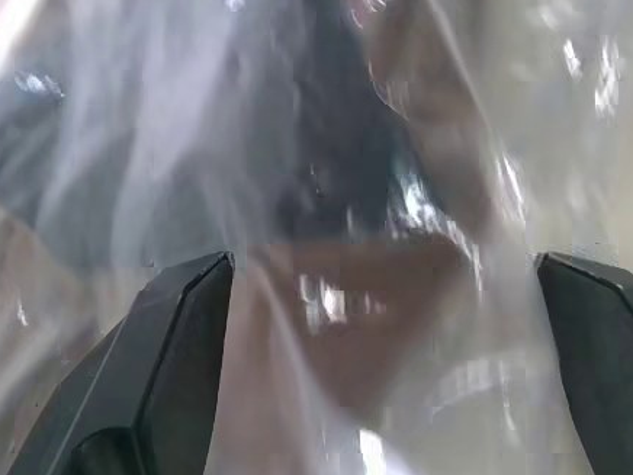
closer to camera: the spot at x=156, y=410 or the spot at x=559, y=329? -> spot at x=156, y=410
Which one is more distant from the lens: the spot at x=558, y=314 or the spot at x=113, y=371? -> spot at x=558, y=314
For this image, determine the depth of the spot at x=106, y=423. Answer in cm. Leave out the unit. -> 6.1
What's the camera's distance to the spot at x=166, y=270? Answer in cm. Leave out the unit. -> 9.1
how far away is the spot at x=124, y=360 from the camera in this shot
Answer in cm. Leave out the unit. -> 6.8
